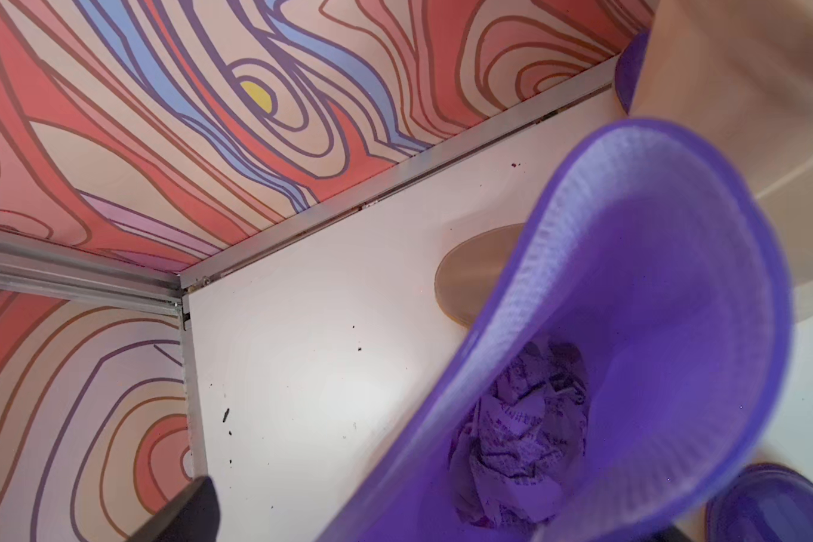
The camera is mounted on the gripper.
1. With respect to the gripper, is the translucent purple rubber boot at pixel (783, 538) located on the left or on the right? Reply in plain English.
To center on the translucent purple rubber boot at pixel (783, 538), the arm must translate right.
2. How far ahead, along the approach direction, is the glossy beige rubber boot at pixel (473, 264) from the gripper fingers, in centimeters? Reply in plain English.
The fingertips would draw level with the glossy beige rubber boot at pixel (473, 264) after a forward move of 21.0 centimeters.
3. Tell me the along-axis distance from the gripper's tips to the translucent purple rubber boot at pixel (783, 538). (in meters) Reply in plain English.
Along the tool axis, the translucent purple rubber boot at pixel (783, 538) sits beyond the tool tip by 0.072 meters.
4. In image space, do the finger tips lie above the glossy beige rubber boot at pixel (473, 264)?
No.
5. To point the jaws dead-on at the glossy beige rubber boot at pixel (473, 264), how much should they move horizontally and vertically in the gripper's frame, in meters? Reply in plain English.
To line the gripper up with the glossy beige rubber boot at pixel (473, 264) in its own frame, it should move 0.051 meters right and 0.041 meters down.
